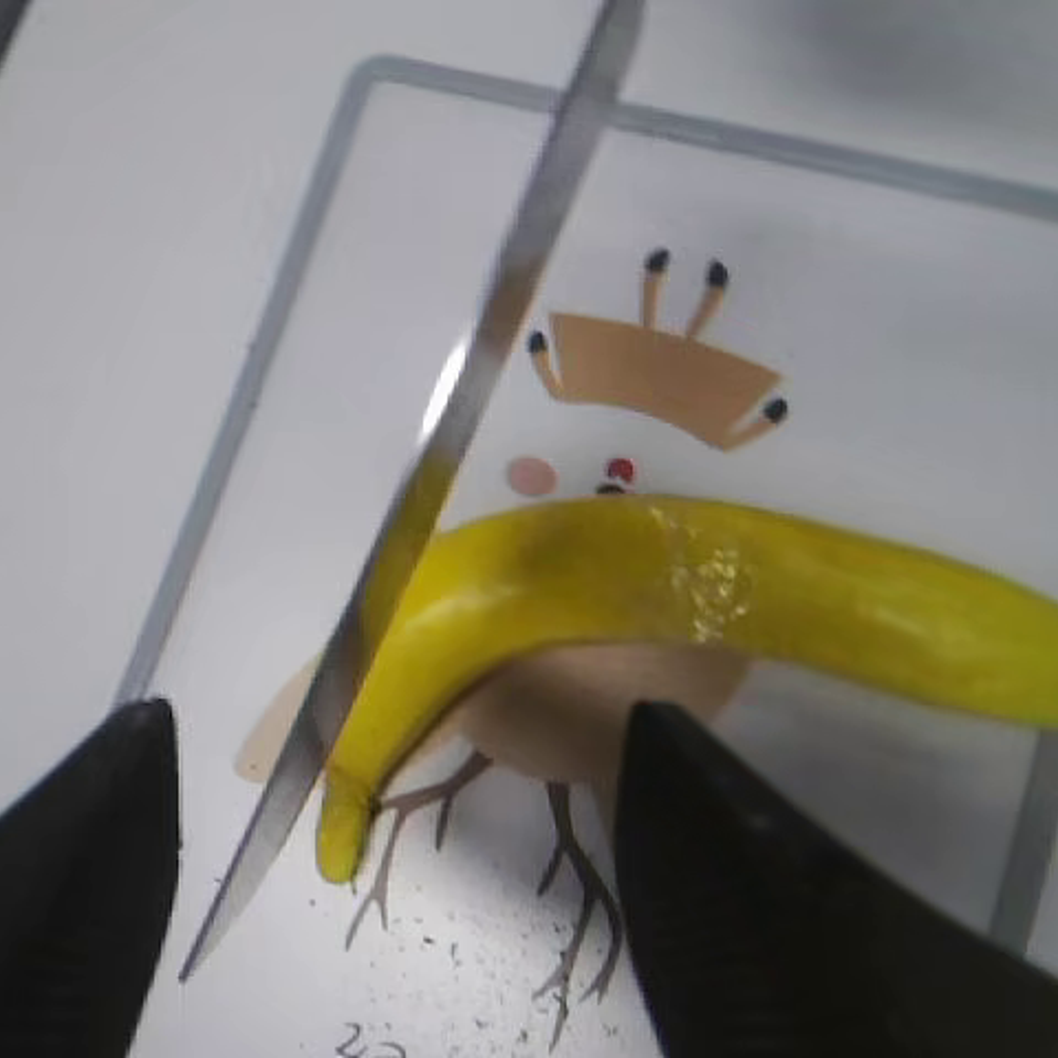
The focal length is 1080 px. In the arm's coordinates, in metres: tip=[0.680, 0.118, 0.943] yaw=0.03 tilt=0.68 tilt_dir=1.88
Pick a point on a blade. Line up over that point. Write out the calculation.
Blade: at (481, 397)
Going straight down, the gripper lands at: (524, 810)
Gap right in the image ≈ -0.008 m
Gap up in the image ≈ 0.107 m
Image right, in the arm's axes = (cos(yaw), sin(yaw)) = (cos(0.03), sin(0.03)) = (1.000, 0.030)
Image up, in the arm's axes = (-sin(yaw), cos(yaw)) = (-0.030, 1.000)
Move = gap right × image right + gap up × image up = -0.008 × (1.000, 0.030) + 0.107 × (-0.030, 1.000) = (-0.011, 0.107) m
New position = tip + move = (0.680, 0.118) + (-0.011, 0.107) = (0.669, 0.225) m
Length of the move = √((-0.011)² + 0.107²) = 0.108 m
Lined up to begin with (within 0.02 m)? 0.108 ≥ 0.02, so no
